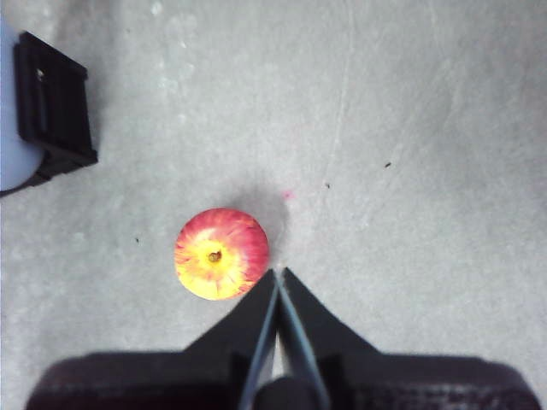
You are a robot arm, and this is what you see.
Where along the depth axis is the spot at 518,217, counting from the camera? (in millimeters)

~292 millimeters

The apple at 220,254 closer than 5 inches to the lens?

No

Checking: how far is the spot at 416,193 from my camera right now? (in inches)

~12.5 inches

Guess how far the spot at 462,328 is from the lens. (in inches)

~11.4 inches

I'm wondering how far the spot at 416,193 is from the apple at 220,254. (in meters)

~0.166 meters

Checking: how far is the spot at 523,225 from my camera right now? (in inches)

~11.4 inches

